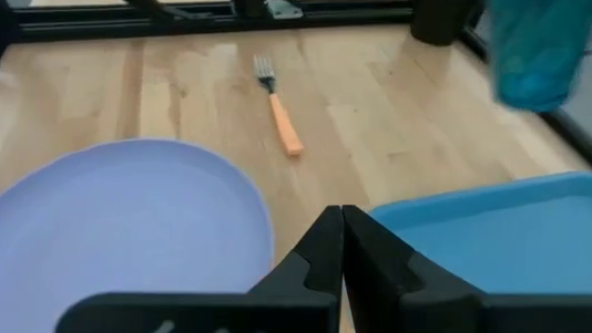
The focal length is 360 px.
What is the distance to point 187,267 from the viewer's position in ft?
1.013

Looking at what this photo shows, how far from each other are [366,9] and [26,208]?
565 millimetres

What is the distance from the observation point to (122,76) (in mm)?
471

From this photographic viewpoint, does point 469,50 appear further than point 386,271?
Yes

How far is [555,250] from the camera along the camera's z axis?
34.5cm

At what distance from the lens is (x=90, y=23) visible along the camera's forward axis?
1.709ft

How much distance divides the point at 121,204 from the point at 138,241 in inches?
1.85

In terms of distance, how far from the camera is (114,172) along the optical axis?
35.5cm

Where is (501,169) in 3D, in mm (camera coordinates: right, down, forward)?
(240, 4, 413)

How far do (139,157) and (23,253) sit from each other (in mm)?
121

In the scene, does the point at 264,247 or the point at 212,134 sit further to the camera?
the point at 212,134

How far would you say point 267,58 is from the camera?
524mm

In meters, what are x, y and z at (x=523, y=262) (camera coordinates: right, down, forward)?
(0.215, 0.091, 0.335)

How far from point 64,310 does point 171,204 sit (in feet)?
0.382

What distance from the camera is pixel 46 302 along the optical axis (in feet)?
0.923

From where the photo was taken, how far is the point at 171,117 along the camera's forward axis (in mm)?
428

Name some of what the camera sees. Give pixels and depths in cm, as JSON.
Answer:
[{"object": "black pot", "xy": [442, 8], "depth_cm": 53.8}]

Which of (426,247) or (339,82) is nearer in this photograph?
(426,247)
